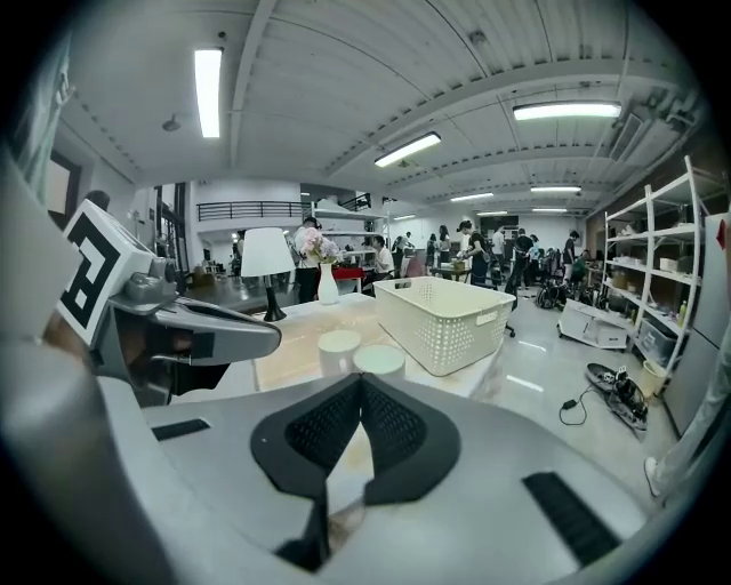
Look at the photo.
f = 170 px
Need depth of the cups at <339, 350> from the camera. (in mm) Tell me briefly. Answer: Approximately 284 mm.
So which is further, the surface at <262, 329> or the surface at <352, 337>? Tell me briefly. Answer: It would be the surface at <352, 337>.
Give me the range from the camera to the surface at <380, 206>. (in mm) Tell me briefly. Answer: Approximately 4415 mm.
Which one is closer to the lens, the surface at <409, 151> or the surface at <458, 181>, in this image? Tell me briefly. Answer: That's the surface at <409, 151>.
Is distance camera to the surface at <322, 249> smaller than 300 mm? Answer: No.
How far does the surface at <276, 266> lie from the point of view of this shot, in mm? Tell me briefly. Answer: About 579 mm.
